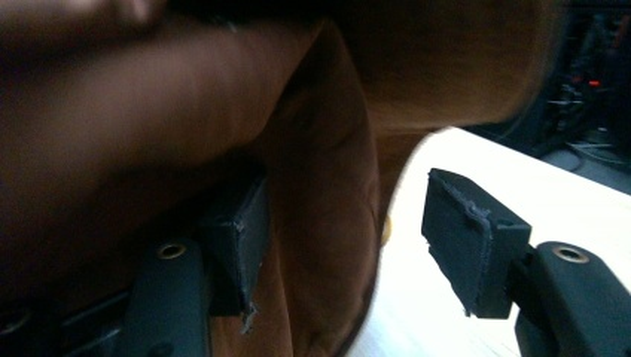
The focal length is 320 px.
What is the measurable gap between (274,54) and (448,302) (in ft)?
1.147

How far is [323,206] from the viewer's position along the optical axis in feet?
0.427

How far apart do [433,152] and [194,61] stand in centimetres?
61.4

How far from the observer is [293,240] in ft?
0.427

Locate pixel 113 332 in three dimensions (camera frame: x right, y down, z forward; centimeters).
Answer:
(-3.9, 3.0, 6.2)

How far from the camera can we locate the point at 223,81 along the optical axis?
73 mm

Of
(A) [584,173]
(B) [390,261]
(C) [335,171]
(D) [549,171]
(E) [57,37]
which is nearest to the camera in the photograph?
(E) [57,37]

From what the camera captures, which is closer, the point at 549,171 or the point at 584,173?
the point at 549,171

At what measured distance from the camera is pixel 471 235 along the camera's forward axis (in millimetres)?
77

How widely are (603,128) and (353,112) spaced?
225.5 centimetres

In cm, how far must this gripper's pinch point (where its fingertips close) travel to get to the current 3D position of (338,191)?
1.6

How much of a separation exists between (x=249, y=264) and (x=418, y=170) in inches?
21.23

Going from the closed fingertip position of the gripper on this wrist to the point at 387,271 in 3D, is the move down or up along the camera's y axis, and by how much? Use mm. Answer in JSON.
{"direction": "down", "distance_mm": 106}

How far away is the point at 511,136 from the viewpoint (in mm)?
1586

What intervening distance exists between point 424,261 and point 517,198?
0.205m

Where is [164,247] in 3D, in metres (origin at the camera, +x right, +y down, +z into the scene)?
(-0.032, 0.015, 0.068)

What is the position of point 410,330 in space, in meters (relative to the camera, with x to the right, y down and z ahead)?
(0.095, 0.152, 0.321)

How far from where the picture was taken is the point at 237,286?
75mm

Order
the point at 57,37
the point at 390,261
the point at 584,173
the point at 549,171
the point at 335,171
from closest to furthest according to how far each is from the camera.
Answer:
the point at 57,37 < the point at 335,171 < the point at 390,261 < the point at 549,171 < the point at 584,173

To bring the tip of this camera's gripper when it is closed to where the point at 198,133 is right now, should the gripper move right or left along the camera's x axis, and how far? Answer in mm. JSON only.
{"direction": "left", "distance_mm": 37}

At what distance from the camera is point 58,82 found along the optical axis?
0.222 feet

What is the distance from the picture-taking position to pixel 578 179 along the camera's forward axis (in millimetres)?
519

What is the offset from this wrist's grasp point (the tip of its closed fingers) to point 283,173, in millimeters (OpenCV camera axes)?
(-19, -8, -8)

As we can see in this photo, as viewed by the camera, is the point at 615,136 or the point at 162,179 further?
the point at 615,136

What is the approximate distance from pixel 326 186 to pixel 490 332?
0.951 ft

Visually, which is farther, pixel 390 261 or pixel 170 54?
pixel 390 261

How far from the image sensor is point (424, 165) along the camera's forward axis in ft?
1.932
